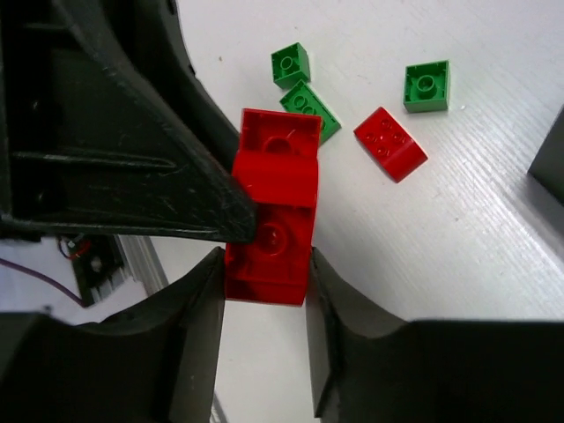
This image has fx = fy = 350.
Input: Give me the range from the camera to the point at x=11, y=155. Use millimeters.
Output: 105 millimeters or so.
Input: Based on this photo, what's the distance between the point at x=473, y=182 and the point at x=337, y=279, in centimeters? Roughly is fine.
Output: Close to 21 centimeters.
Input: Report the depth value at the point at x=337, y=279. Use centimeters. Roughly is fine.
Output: Roughly 11 centimeters.
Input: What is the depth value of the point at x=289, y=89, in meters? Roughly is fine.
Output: About 0.36 meters from the camera.
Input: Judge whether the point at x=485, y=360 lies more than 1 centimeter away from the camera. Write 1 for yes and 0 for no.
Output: 1
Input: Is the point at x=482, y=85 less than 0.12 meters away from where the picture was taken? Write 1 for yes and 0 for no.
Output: 0
